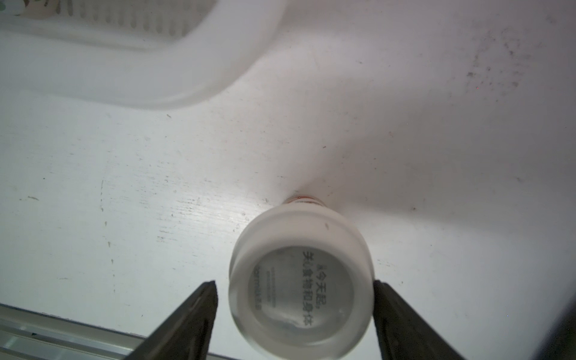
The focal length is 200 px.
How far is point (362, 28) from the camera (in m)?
0.134
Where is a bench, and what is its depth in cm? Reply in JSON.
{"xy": [125, 187], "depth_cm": 17.0}
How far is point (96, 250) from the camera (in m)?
0.184
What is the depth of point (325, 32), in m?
0.135
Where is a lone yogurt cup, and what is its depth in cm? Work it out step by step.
Position in the image: (301, 277)
Endpoints: (228, 277), (373, 277)
Size in pixels = 373 - 228 = 145 px
Physical size: about 6.2 cm
Distance from the camera = focal length * physical size / size in pixels = 200 * 6.2 / 145 = 8.6 cm
